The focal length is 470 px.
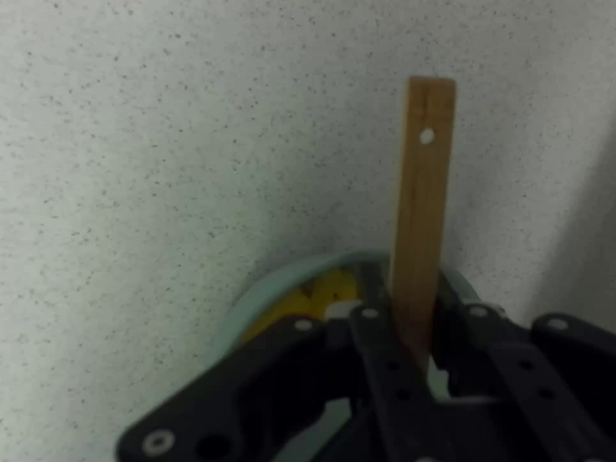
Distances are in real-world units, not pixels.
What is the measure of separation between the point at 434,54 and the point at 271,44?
0.106 m

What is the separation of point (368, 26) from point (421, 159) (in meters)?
0.171

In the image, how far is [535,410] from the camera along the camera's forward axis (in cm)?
8.4

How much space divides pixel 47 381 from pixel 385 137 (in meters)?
0.236

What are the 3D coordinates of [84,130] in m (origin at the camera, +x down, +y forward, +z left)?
(-0.048, 0.226, 0.107)

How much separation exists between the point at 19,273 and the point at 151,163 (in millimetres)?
83

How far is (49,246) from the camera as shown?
0.233 m

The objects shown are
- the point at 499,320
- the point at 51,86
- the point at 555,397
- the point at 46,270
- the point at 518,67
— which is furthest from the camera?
the point at 518,67

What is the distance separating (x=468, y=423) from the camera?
9.0 cm

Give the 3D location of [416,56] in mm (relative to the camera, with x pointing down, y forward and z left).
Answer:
(-106, 287, -66)

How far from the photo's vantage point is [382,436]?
0.076 m

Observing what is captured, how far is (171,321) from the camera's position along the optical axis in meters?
0.269

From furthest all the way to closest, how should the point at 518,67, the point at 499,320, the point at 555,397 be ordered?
the point at 518,67
the point at 499,320
the point at 555,397

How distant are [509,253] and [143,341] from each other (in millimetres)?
270

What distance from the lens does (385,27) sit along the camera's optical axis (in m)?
0.273

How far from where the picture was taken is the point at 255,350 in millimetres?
110

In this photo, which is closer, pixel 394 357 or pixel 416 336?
pixel 394 357

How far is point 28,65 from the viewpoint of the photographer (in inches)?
8.26

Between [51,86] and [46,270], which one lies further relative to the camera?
[46,270]

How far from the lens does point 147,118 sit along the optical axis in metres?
0.235

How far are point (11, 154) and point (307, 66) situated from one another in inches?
6.03

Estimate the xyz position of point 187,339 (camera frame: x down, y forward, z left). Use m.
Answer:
(0.064, 0.276, 0.070)

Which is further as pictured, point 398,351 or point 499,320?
point 499,320
